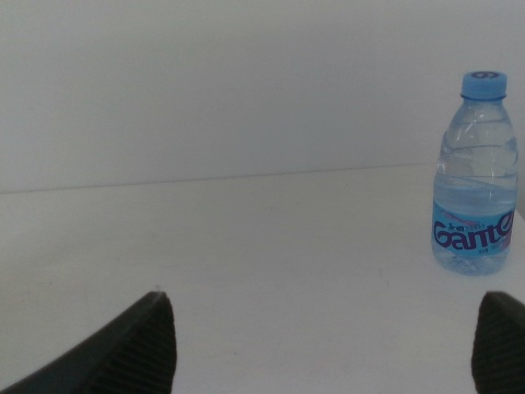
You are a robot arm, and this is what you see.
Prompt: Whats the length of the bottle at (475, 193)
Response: 6.3 inches

